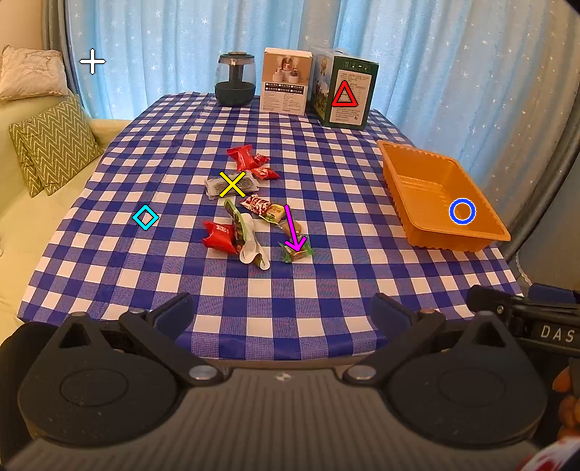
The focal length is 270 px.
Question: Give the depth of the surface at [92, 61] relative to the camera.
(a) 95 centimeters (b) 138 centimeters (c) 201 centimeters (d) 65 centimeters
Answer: a

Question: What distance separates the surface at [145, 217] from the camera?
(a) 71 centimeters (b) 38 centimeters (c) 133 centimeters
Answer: b

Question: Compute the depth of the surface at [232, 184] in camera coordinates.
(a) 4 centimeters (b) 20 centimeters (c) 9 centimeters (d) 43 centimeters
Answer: d

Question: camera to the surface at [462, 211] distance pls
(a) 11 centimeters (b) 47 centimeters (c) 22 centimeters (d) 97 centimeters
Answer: b

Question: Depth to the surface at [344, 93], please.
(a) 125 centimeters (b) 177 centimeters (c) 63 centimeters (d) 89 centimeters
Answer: c

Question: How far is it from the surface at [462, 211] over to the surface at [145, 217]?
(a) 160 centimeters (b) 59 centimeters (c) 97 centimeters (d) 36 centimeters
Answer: b

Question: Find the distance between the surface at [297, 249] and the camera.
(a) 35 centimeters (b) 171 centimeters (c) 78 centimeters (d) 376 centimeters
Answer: a

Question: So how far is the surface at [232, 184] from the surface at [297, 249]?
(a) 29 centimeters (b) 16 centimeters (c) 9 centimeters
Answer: b

